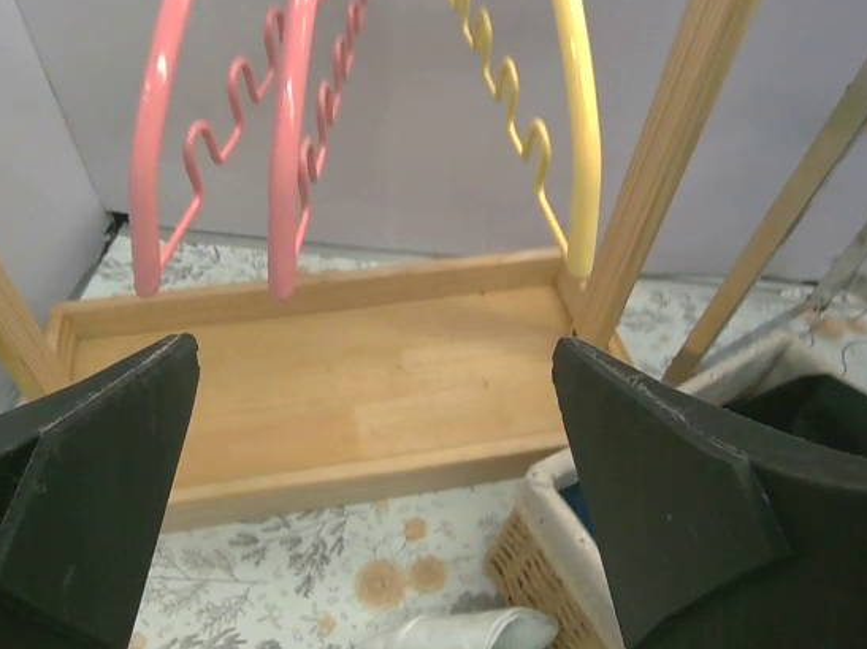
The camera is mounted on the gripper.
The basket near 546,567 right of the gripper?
yes
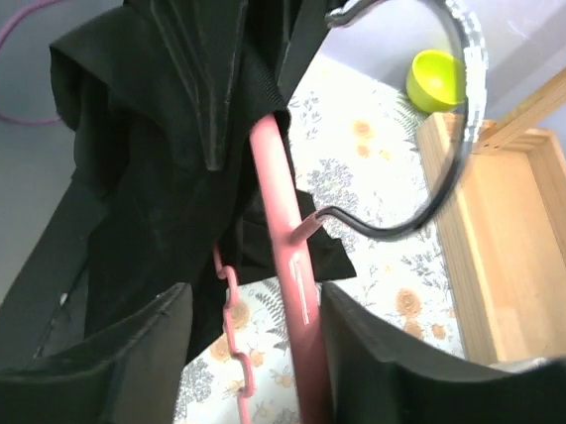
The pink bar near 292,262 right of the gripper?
yes
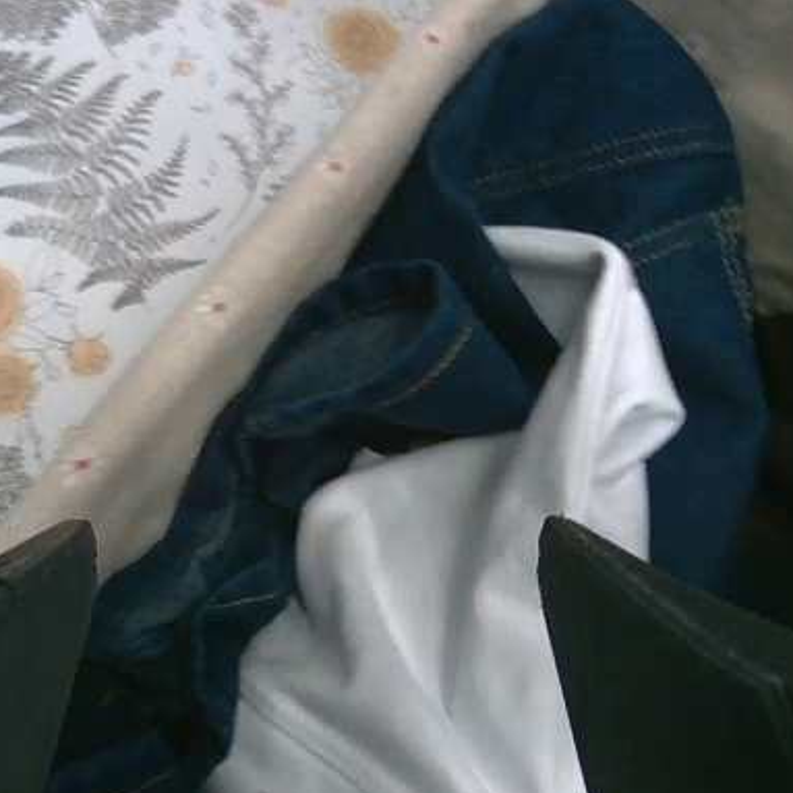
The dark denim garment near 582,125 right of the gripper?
yes
